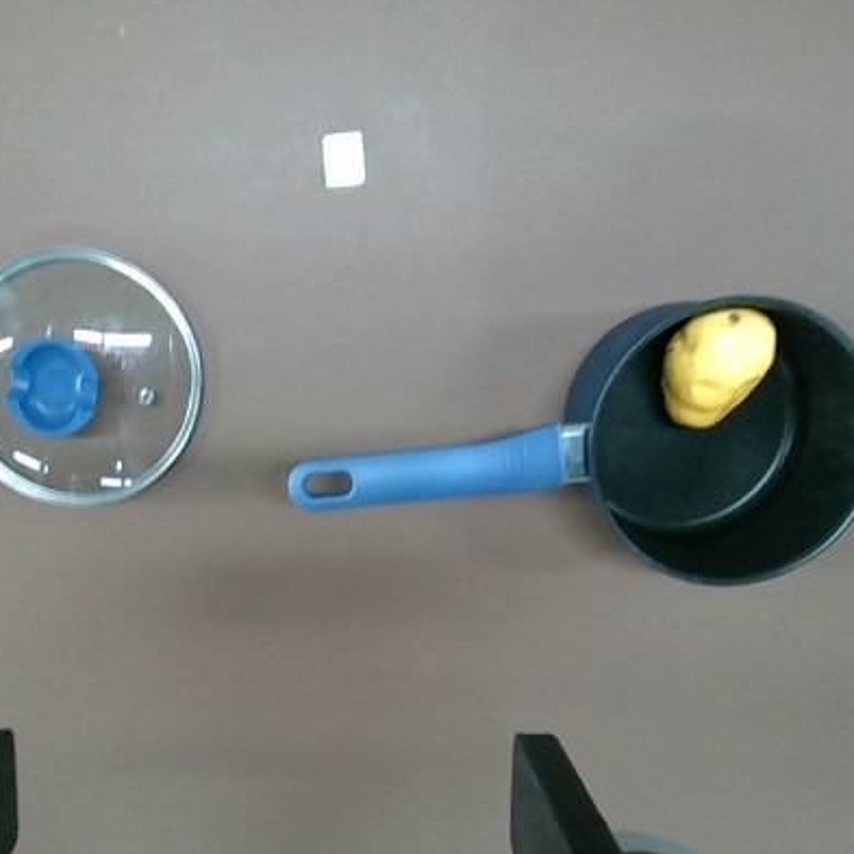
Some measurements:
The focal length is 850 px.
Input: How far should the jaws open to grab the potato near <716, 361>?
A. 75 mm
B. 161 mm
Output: A
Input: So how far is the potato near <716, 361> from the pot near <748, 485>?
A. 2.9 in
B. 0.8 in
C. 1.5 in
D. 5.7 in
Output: D
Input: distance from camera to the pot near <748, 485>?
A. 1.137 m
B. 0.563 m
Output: B
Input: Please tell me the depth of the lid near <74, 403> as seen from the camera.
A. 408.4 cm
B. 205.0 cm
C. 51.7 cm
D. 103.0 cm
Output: C
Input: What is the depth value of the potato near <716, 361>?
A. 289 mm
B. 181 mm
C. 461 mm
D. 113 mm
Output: C
